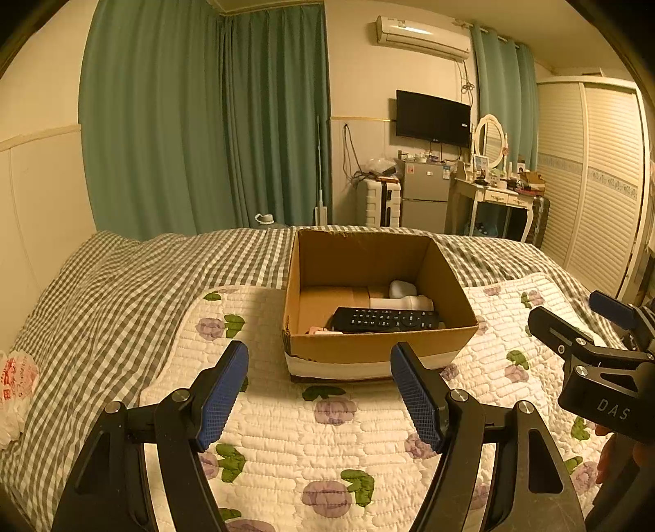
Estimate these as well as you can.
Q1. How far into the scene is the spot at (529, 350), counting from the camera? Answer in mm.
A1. The camera sees the spot at (529, 350) at a depth of 288 millimeters.

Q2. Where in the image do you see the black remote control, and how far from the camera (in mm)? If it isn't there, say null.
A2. (385, 319), 328 millimeters

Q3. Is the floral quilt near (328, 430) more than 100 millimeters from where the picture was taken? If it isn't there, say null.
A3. Yes

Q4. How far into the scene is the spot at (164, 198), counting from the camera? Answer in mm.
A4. The depth of the spot at (164, 198) is 1141 millimeters.

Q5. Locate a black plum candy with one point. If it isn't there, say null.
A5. null

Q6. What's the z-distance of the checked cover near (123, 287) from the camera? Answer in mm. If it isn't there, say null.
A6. The range from the camera to the checked cover near (123, 287) is 371 millimeters.

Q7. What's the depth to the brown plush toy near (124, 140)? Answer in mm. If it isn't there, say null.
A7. null

